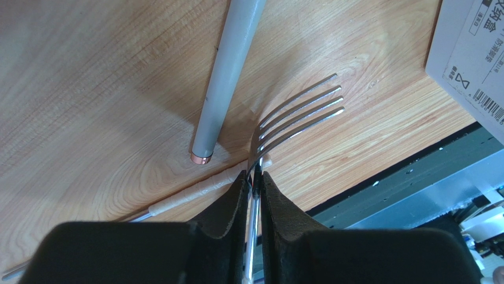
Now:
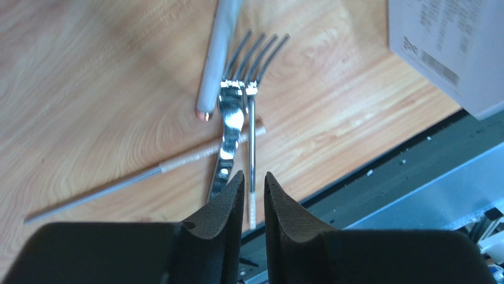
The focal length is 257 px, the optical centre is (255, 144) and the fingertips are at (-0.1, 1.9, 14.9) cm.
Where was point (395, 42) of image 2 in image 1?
[437, 68]
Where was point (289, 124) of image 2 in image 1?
[299, 152]
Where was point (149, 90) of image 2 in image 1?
[128, 137]
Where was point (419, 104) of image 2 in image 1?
[439, 120]
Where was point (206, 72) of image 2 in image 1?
[205, 114]
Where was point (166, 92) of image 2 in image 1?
[151, 137]
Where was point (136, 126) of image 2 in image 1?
[115, 173]
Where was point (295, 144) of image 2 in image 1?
[303, 169]
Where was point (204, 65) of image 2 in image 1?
[202, 106]
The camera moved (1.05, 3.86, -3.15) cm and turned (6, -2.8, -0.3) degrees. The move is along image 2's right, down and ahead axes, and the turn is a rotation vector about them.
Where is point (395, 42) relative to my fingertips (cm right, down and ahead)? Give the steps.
In image 1: (437, 68)
Lens distortion: small
Without the rotation = (437, 68) rotated by (-6, 2.8, 0.3) degrees = (452, 95)
Shift in x = 452 - 395 = 57 px
Pixels from centre = 452 - 255 = 197 px
Depth = (focal length * move right - pixels from centre * move ahead) / shift = (257 * 1.05 - 197 * (-3.15)) / 57 = (269.85 - (-620.55)) / 57 = 890.4 / 57 = 15.6 cm
Right of the camera = (x - centre x) * depth / focal length = (395 - 255) * 15.6 / 257 = 8.5 cm
Down from the camera = (y - centre y) * depth / focal length = (42 - 144) * 15.6 / 257 = -6.2 cm
Offset = (right, down, depth) - fingertips = (8.5, -6.2, 15.6) - (-0.1, 1.9, 14.9) = (8.6, -8.1, 0.7) cm
Between the fingers? no
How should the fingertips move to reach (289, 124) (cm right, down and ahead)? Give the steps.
In image 1: (299, 152)
Lens distortion: small
Without the rotation = (299, 152) rotated by (-6, 2.8, 0.3) degrees = (312, 180)
Shift in y = 180 - 124 = 56 px
Pixels from centre = 180 - 144 = 36 px
Depth = (focal length * move down - pixels from centre * move ahead) / shift = (257 * 3.86 - 36 * (-3.15)) / 56 = (992.02 - (-113.4)) / 56 = 1105.42 / 56 = 19.7 cm
Right of the camera = (x - centre x) * depth / focal length = (289 - 255) * 19.7 / 257 = 2.6 cm
Down from the camera = (y - centre y) * depth / focal length = (124 - 144) * 19.7 / 257 = -1.5 cm
Offset = (right, down, depth) - fingertips = (2.6, -1.5, 19.7) - (-0.1, 1.9, 14.9) = (2.7, -3.4, 4.8) cm
Between the fingers? no
